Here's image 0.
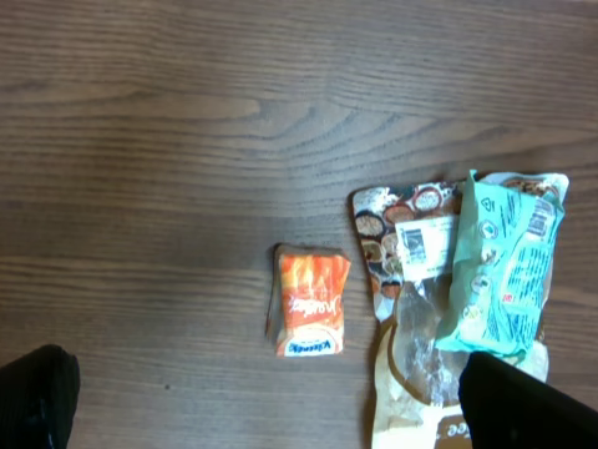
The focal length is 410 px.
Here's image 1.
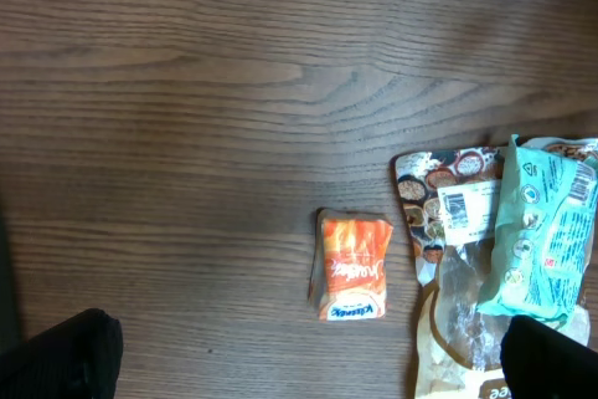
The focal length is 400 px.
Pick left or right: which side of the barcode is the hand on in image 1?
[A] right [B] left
[B] left
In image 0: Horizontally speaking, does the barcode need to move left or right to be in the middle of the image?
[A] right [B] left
[B] left
